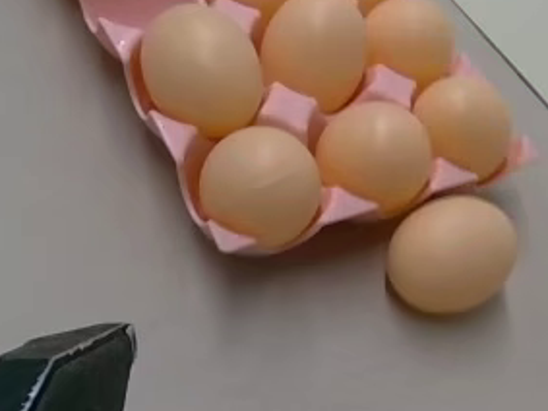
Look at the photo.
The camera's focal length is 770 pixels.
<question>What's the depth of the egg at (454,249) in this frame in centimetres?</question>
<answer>25.3 cm.</answer>
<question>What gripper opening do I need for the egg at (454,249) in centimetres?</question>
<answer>4.3 cm.</answer>
